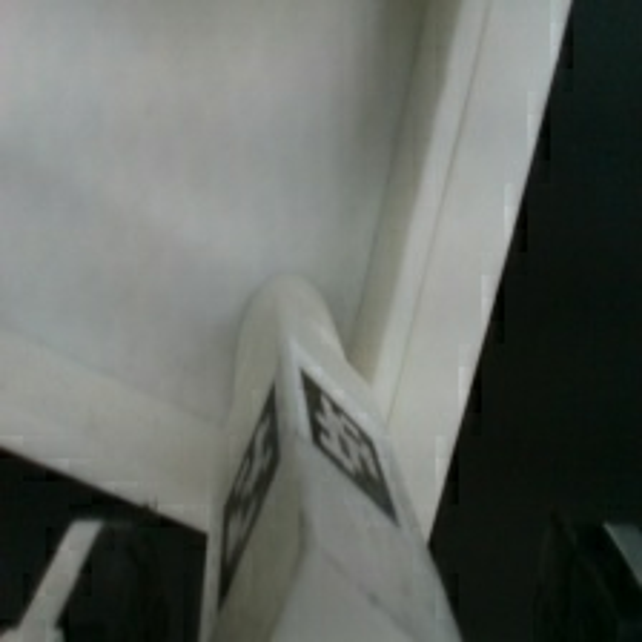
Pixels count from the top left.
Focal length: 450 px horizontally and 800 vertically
For the surface at x=480, y=600 versus the surface at x=322, y=61, closer to the camera is the surface at x=322, y=61.
As for the surface at x=537, y=465 and the surface at x=471, y=368, the farther away is the surface at x=537, y=465.
The depth of the surface at x=147, y=133 is 130 mm.
Of the surface at x=210, y=230 and the surface at x=285, y=313, the camera is closer to the surface at x=285, y=313.
The segment joining the surface at x=210, y=230 and the surface at x=480, y=600 has a length of 131 mm.
The straight-line distance between the surface at x=285, y=313 and the surface at x=322, y=61 is 47 mm.
